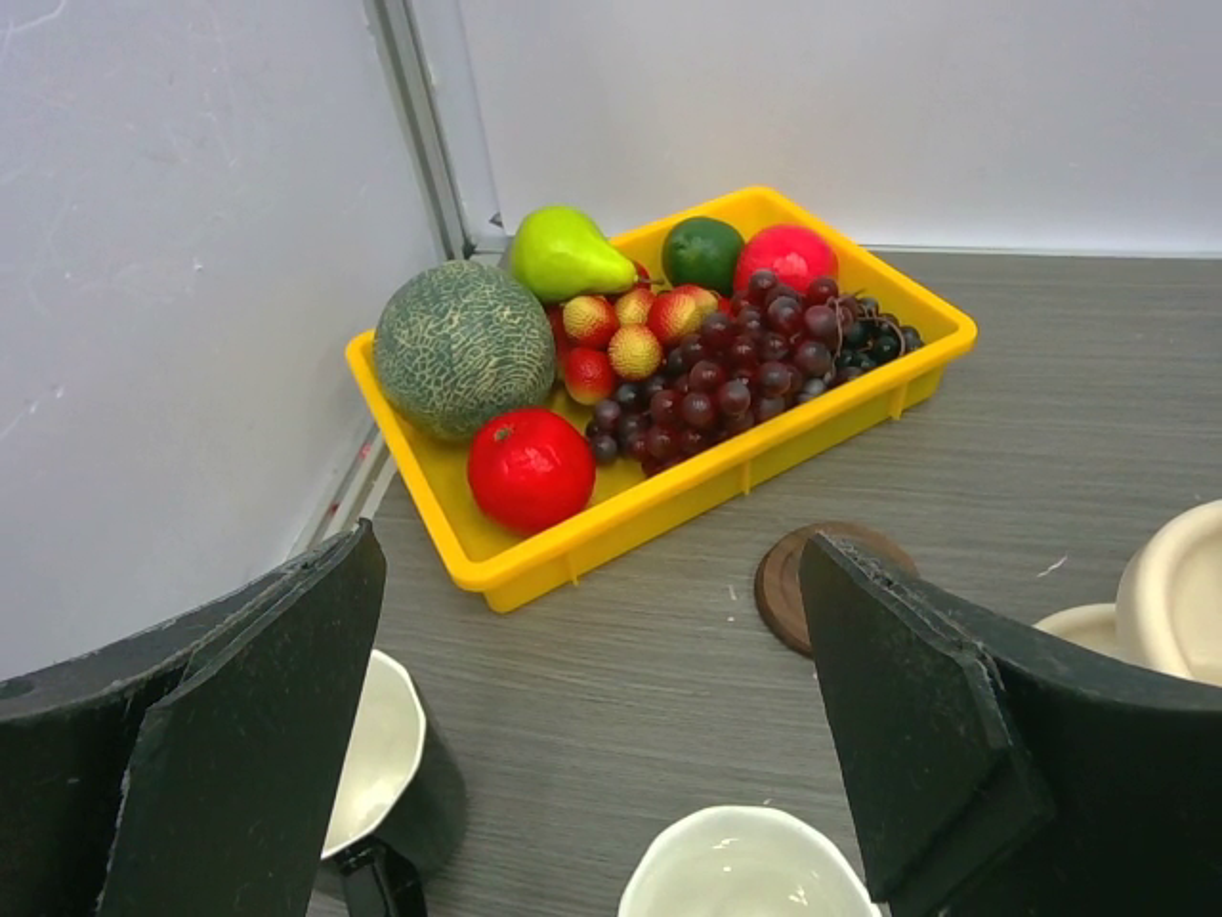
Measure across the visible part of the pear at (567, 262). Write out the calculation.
True span ≈ 7.1 cm
Opposite edges: (525, 220), (598, 293)
Span in the image = √((598 − 525)² + (293 − 220)²) = 103 px
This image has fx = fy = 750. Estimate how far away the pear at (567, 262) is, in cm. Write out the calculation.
Depth = focal length × true span / span in the image = 750 × 7.1 / 103 = 51.7 cm
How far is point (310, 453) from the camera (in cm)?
55.2
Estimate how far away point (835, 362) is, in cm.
49.0
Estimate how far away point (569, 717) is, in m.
0.396
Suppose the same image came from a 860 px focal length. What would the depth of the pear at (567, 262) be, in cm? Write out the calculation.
Depth = focal length × true span / span in the image = 860 × 7.1 / 103 = 59.3 cm
